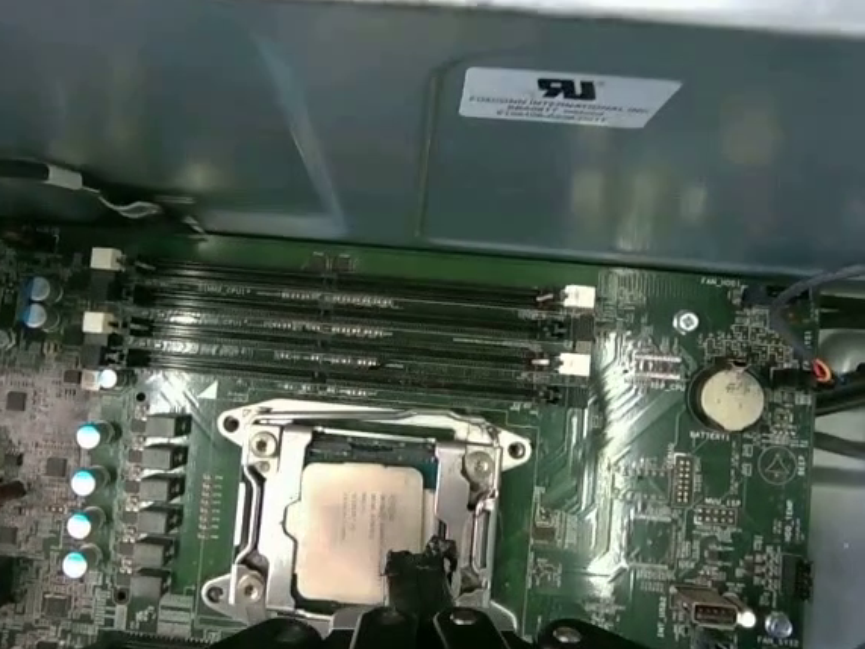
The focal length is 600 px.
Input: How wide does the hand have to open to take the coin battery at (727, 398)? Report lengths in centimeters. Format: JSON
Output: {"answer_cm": 2.2}
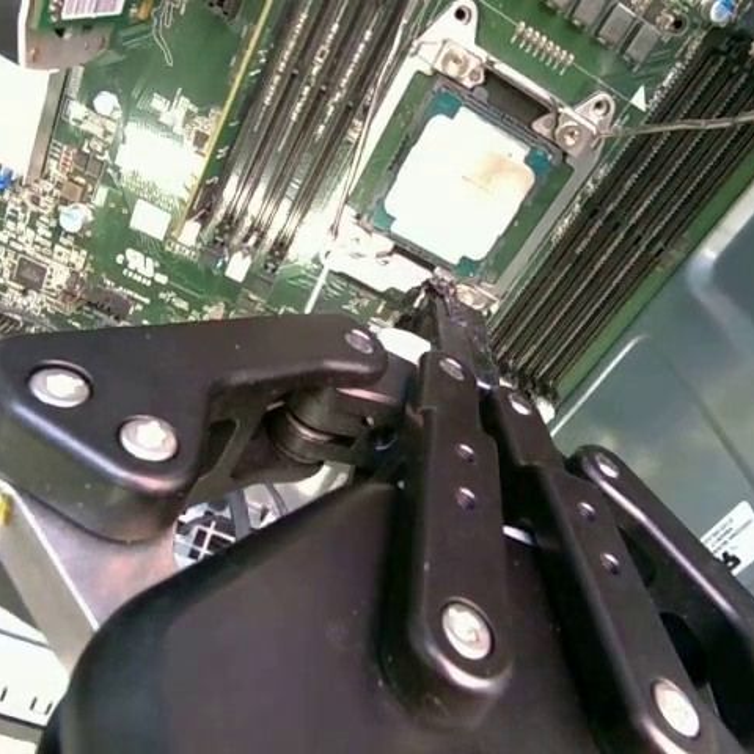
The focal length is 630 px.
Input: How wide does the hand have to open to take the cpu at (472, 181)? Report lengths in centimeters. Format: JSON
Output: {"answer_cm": 4.4}
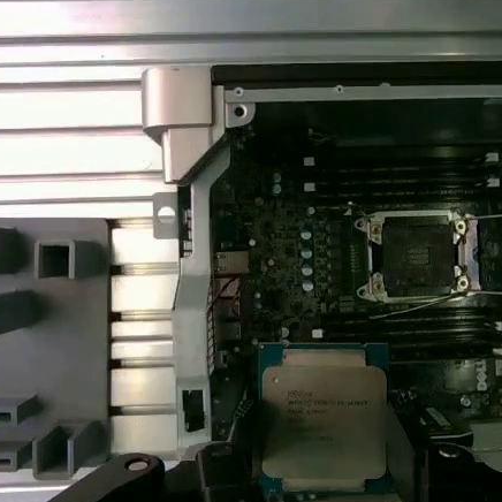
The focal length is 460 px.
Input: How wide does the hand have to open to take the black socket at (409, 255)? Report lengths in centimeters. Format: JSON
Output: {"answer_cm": 5.8}
